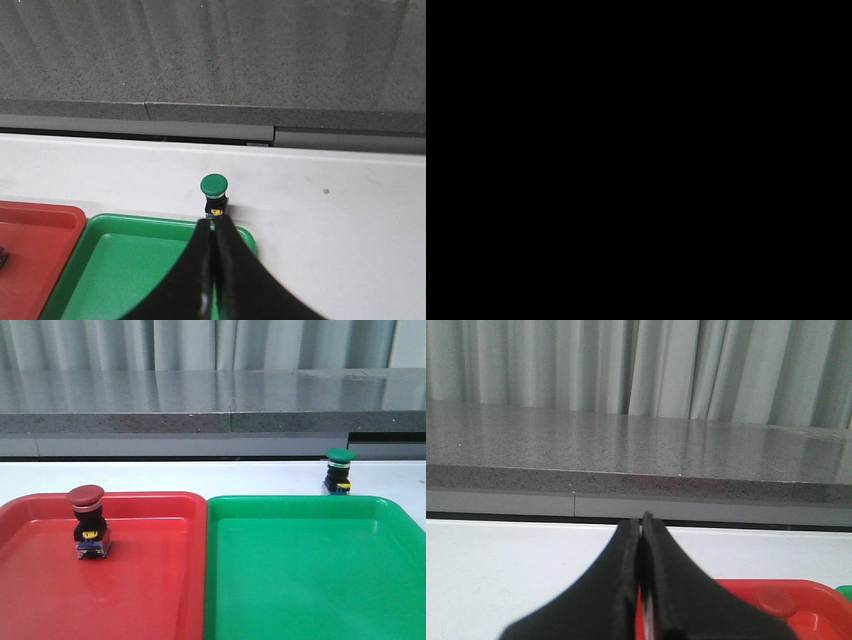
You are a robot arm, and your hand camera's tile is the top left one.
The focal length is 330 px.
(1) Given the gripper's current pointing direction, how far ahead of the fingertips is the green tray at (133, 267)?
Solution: ~27.2 centimeters
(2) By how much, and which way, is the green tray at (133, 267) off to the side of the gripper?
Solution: 11.1 centimeters to the left
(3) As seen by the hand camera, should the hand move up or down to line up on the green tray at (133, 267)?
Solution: Down
